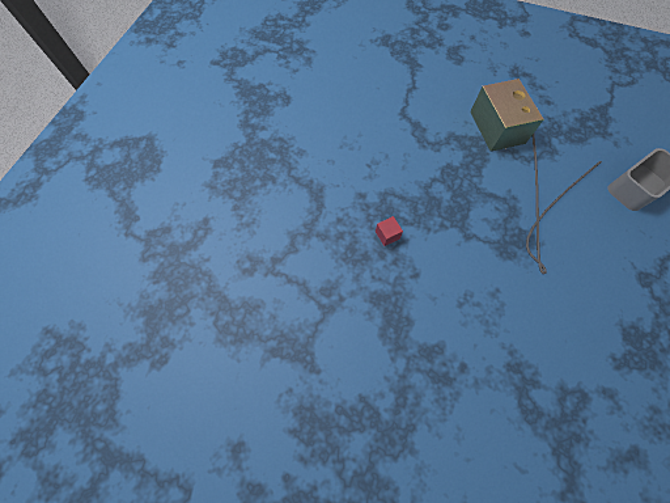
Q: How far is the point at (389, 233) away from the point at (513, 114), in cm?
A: 22.9
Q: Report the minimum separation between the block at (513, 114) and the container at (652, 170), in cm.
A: 11.8
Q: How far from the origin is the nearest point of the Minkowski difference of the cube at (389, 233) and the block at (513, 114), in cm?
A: 18.3
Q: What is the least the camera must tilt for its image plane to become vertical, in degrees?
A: 68
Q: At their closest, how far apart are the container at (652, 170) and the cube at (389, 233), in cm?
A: 28.8
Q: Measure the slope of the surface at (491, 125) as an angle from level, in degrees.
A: 90
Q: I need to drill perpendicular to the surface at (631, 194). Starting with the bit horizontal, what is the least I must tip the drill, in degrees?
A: 0
